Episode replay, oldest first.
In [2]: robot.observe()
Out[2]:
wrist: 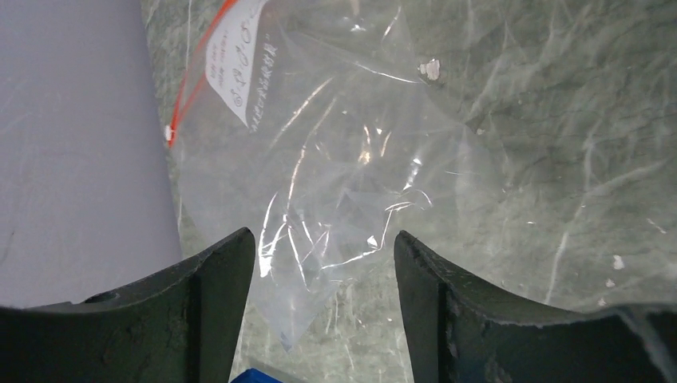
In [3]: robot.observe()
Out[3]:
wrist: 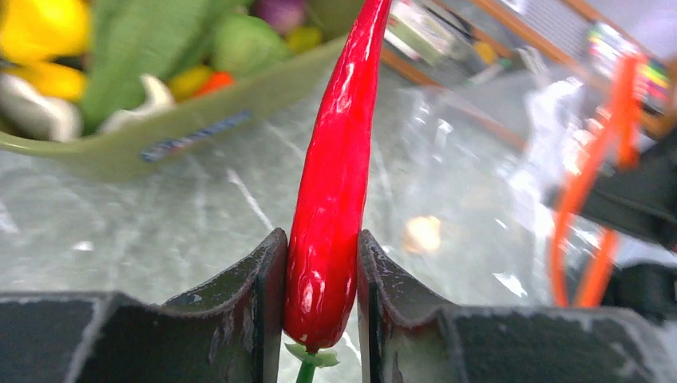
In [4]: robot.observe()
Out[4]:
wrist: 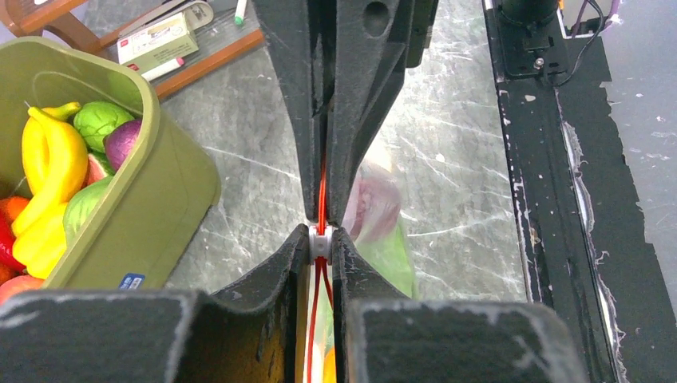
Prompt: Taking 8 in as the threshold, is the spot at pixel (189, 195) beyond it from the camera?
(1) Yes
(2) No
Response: 1

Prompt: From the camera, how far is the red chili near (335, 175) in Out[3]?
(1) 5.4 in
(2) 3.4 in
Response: 1

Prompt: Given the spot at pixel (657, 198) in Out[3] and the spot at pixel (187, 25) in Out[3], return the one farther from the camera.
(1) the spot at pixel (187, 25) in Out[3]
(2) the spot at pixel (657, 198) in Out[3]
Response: 1

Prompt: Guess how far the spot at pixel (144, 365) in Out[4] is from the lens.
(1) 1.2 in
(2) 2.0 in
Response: 1

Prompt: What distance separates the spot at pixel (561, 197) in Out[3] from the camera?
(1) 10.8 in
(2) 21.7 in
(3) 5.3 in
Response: 1

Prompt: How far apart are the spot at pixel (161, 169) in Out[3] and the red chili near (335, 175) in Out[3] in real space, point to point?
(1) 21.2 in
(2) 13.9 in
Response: 2

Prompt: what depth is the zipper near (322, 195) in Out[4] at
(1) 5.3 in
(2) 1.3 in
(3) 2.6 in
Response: 1

